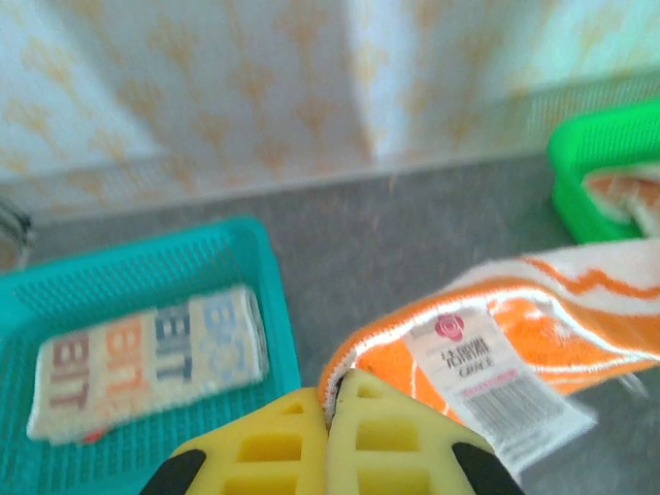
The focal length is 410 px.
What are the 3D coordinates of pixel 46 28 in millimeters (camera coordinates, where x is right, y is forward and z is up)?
(-291, 420, 230)

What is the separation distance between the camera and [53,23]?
16.42 inches

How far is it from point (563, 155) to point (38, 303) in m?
0.649

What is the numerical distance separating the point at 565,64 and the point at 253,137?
0.429 metres

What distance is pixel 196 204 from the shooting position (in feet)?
2.009

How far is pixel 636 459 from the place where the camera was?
1.294ft

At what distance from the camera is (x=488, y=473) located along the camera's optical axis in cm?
5.4

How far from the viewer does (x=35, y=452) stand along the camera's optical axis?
443 millimetres

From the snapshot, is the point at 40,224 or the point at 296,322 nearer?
the point at 296,322

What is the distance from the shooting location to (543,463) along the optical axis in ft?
1.311

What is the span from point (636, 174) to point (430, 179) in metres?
0.269

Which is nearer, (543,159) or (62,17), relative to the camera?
(62,17)

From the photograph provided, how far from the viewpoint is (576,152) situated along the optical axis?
1.726ft

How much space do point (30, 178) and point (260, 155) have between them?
33.9cm

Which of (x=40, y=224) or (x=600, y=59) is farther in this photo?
(x=40, y=224)

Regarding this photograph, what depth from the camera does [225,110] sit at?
1.743ft

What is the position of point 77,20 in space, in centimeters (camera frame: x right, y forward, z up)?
(-25.6, 41.7, 23.7)

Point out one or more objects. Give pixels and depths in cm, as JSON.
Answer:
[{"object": "teal basket", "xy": [281, 330], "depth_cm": 38.6}, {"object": "white care label", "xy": [485, 376], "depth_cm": 10.3}, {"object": "folded cloth", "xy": [143, 356], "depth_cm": 47.0}, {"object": "green basket", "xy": [578, 155], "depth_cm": 53.0}]
